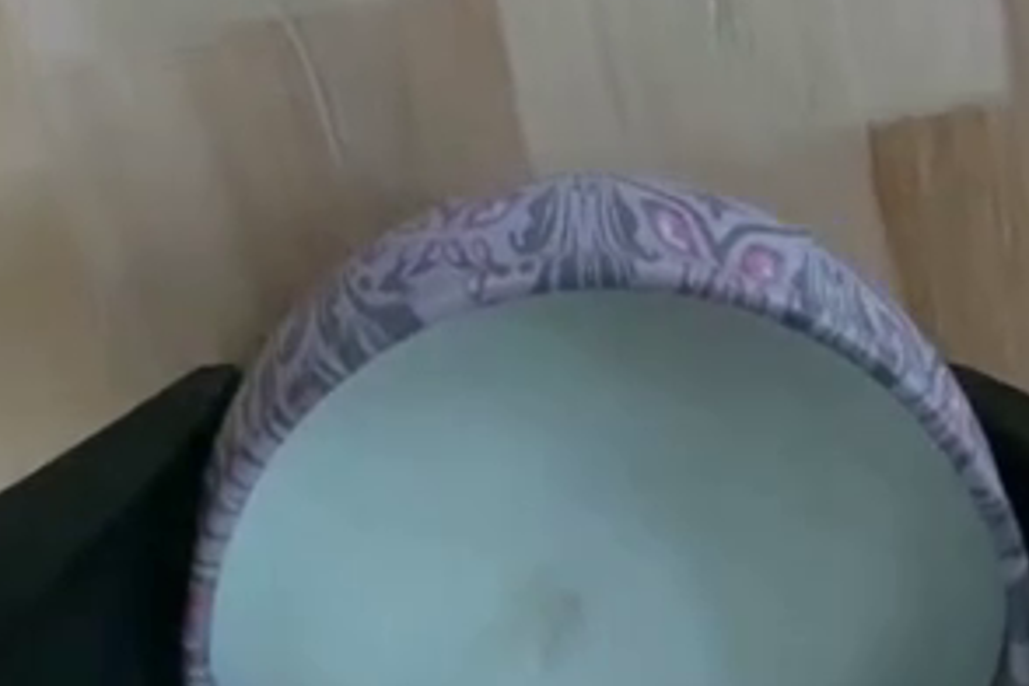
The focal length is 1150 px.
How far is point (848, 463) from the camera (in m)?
0.082
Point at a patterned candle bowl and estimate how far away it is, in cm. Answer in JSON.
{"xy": [603, 533], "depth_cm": 8.5}
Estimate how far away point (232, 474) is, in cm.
7.9
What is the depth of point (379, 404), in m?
0.081
